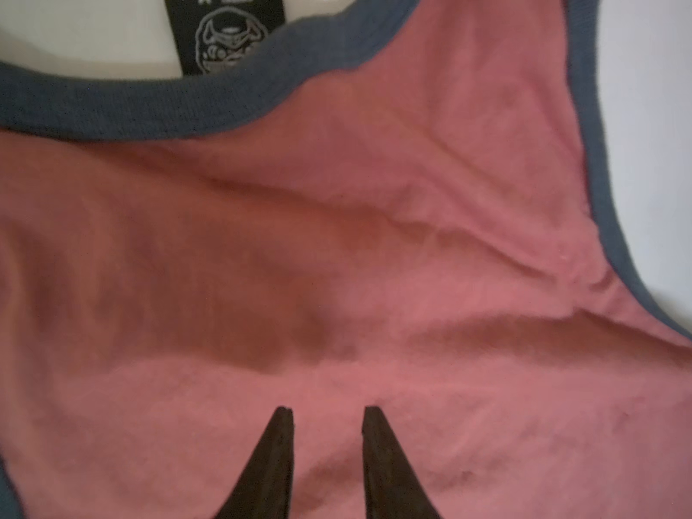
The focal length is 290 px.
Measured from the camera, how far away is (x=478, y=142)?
0.125 m

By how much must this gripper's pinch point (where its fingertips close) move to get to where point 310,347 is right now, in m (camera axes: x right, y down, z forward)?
(-0.010, -0.015, 0.026)

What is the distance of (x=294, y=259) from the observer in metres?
0.115

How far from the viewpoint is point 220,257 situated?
108 mm

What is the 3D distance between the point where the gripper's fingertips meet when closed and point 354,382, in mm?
35

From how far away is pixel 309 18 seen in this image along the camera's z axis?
0.100 m

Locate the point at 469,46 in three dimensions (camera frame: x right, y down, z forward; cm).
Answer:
(4.9, -7.9, 11.8)

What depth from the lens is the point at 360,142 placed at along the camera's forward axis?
114mm

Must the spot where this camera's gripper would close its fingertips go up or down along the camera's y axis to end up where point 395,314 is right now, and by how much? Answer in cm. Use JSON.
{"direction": "up", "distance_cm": 2.8}

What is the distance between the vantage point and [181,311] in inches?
4.22

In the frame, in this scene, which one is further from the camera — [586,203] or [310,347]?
[586,203]

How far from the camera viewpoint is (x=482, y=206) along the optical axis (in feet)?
0.426

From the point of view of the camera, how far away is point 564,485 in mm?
169

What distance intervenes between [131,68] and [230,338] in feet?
0.313

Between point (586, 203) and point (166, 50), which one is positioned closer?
point (166, 50)

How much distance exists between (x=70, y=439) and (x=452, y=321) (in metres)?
0.161

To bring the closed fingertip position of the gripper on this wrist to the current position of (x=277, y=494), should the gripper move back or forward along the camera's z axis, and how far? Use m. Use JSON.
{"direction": "back", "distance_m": 0.027}

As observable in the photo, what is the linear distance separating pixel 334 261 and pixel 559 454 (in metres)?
0.161

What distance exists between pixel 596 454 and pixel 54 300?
269 mm

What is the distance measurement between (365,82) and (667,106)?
0.152 m

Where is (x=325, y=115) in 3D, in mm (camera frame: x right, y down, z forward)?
(-8, -51, 109)

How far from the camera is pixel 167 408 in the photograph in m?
0.111

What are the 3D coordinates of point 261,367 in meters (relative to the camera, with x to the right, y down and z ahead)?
(-0.035, 0.042, 0.118)

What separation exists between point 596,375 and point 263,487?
181mm
